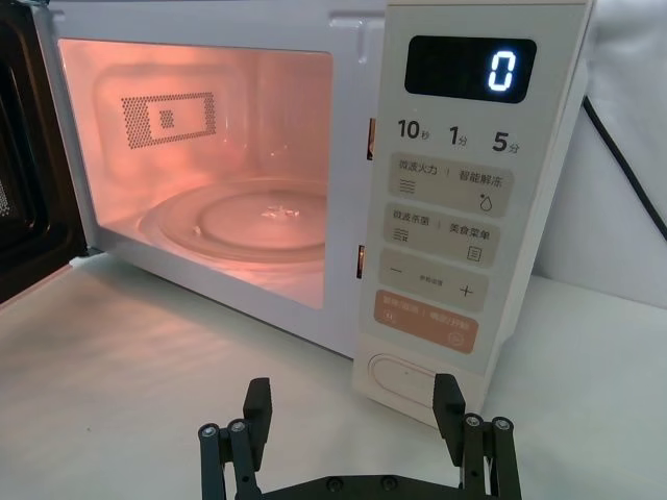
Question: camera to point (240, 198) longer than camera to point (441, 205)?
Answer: Yes.

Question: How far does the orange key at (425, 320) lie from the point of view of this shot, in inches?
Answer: The orange key at (425, 320) lies at roughly 9.1 inches from the camera.

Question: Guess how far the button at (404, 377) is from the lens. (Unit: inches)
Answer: Along the camera's viewing axis, the button at (404, 377) is 10.0 inches out.

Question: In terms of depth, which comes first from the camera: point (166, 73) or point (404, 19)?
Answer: From the camera's viewpoint, the closer of point (166, 73) and point (404, 19) is point (404, 19).

